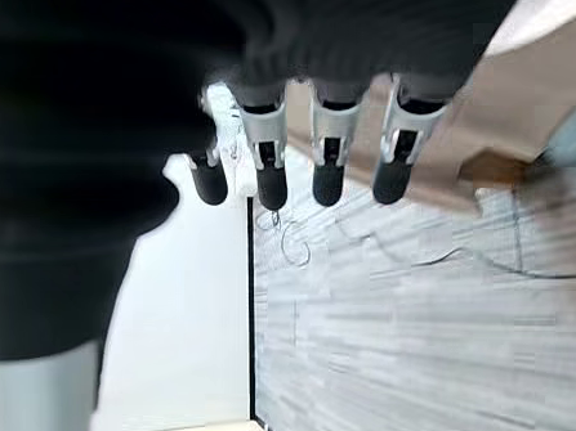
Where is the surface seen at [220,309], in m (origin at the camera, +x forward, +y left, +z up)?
(2.122, 0.361, -0.506)

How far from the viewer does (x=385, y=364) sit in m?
1.062

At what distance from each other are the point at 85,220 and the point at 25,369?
0.027 m

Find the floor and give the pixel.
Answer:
(492, 393)

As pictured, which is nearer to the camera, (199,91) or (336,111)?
(199,91)

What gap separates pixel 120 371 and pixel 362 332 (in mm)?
1366

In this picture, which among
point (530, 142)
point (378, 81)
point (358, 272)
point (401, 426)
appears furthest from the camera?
point (358, 272)

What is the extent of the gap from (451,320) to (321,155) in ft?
2.670

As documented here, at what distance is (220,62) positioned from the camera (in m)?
0.070

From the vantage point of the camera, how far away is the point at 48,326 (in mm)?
62

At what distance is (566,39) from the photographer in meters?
0.341

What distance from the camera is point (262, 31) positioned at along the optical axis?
0.244 feet

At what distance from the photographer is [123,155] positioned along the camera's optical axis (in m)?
0.061

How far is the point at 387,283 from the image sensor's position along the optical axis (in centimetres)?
108.7

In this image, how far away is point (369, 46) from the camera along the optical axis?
0.271 feet

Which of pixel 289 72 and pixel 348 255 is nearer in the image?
pixel 289 72

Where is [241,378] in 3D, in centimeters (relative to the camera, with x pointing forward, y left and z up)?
(210.2, 25.1, -88.8)

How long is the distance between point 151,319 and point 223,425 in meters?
0.677
